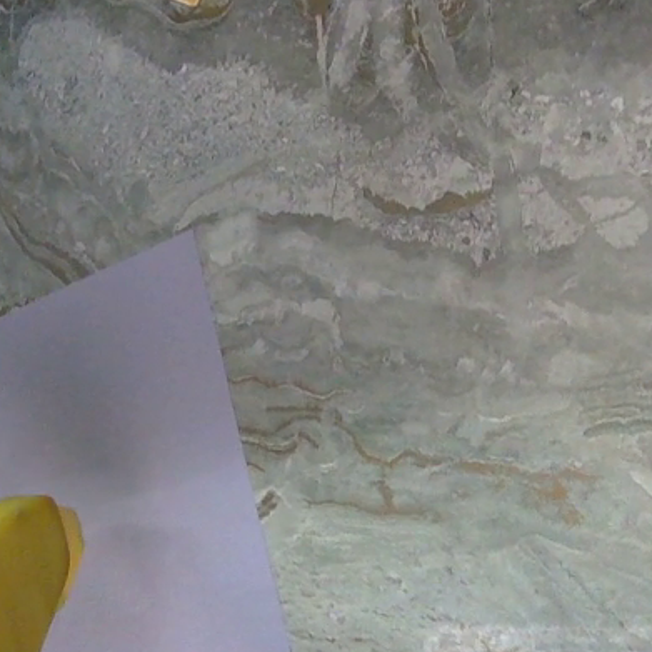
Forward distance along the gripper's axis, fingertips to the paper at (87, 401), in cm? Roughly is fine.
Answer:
Depth-wise, along the approach, the paper at (87, 401) lies in front of the fingers by 15 cm.
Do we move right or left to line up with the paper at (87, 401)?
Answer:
To line up with the paper at (87, 401), the gripper must shift left.
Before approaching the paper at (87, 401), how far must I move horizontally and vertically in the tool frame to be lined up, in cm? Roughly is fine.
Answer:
In gripper coordinates, pointing the fingers straight at the paper at (87, 401) calls for a shift of 12 cm to the left and 9 cm down.
